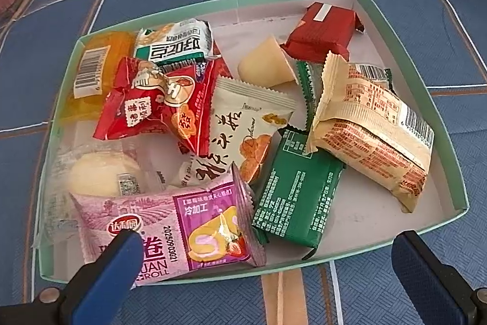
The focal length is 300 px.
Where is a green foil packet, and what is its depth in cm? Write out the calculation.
Pixel: (299, 195)
Edge pixels: (266, 177), (332, 199)
Size in the image = √((332 - 266)² + (199 - 177)²) = 70 px
Real size ≈ 4.1 cm
Depth = focal length · real size / size in the image = 300 · 4.1 / 70 = 17.6 cm
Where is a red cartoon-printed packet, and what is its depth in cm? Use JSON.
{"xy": [157, 107], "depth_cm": 18.4}
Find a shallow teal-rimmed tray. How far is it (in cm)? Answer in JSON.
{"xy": [396, 54], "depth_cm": 22.9}
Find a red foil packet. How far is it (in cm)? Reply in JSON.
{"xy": [323, 31], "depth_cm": 22.4}
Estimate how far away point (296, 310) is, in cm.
16.4
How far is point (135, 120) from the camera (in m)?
0.179
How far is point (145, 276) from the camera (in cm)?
13.8
